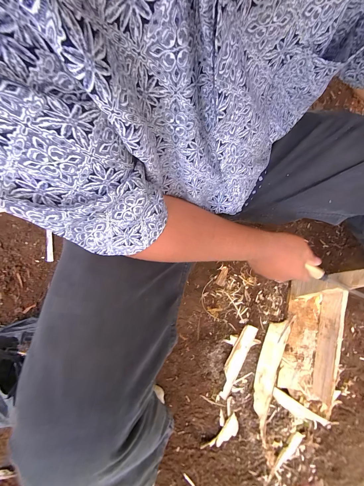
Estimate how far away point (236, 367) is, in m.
0.573
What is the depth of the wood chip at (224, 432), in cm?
59.2
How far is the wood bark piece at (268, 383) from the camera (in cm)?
57.8
